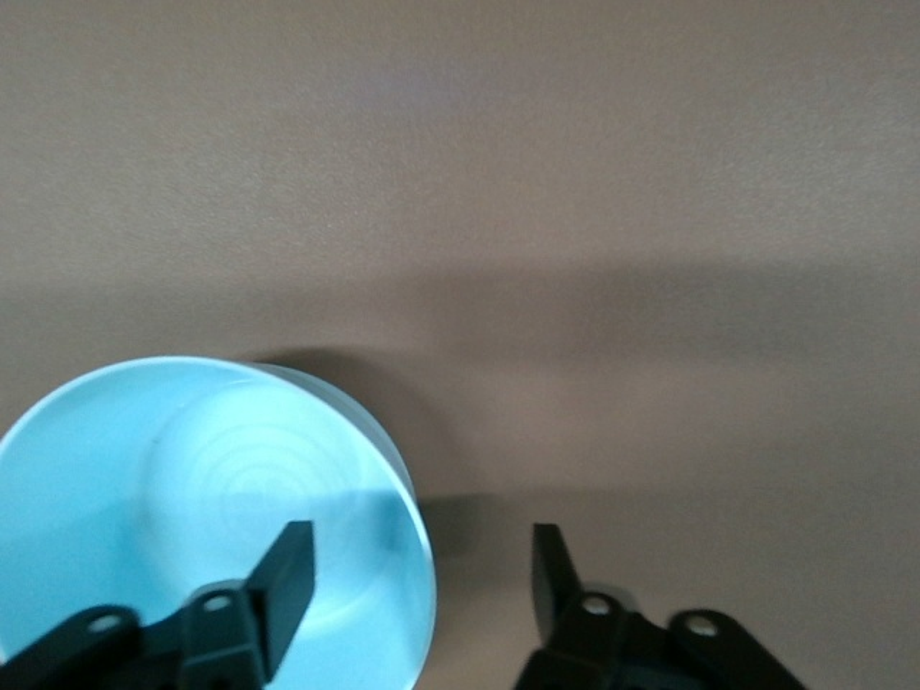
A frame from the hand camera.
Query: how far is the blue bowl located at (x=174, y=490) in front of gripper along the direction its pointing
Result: Approx. 0.017 meters.
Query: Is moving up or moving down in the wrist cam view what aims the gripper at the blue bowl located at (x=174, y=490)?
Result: Looks like up.
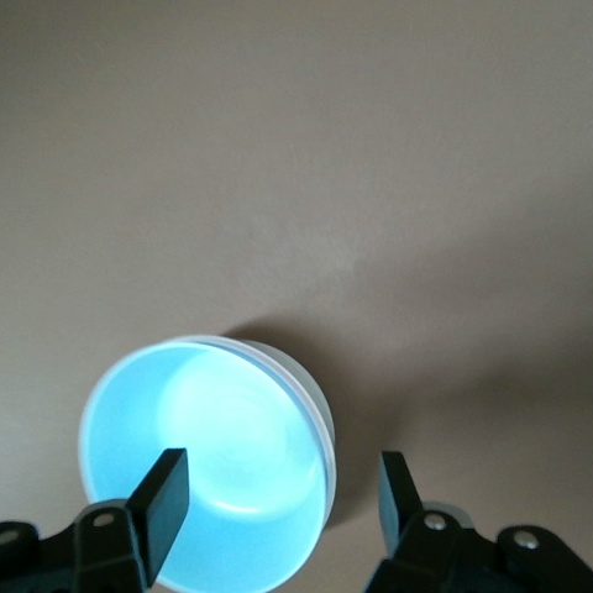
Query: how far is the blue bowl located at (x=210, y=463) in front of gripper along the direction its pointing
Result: Approx. 0.094 meters.
